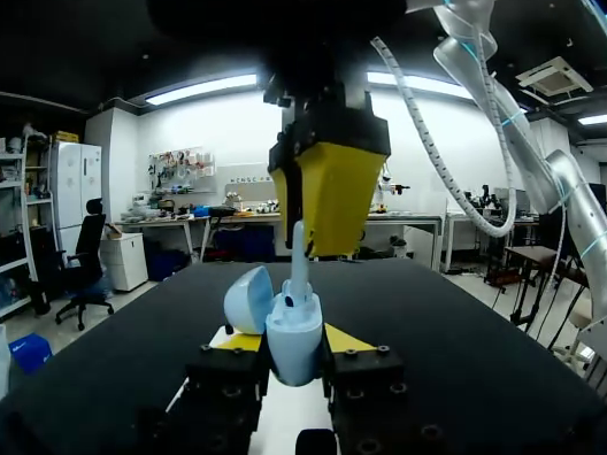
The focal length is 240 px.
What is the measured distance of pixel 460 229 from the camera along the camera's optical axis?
10.090ft

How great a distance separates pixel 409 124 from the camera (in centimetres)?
294.5

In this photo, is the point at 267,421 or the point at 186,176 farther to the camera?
the point at 186,176

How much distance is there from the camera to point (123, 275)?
2.089 meters

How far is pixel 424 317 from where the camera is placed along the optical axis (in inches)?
13.49

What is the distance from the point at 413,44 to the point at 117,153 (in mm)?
4453

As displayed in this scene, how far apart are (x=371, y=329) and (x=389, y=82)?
3.163 m

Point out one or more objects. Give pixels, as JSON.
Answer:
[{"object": "lid", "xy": [248, 300]}, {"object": "slim earbud", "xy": [297, 257]}]

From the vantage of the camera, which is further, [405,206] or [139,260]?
[405,206]

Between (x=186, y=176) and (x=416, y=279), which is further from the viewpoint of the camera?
(x=186, y=176)

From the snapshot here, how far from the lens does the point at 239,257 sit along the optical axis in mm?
2820

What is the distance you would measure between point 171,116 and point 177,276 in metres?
3.535

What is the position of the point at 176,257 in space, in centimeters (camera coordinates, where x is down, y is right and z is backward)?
(35.3, -150.3, -258.2)

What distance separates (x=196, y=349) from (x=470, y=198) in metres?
3.204

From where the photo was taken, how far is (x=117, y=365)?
0.204 metres

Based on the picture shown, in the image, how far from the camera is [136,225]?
8.349 ft

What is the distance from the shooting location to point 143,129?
3.086 meters

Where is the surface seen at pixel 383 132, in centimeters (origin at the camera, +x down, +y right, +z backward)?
(-3.2, 2.7, -7.3)
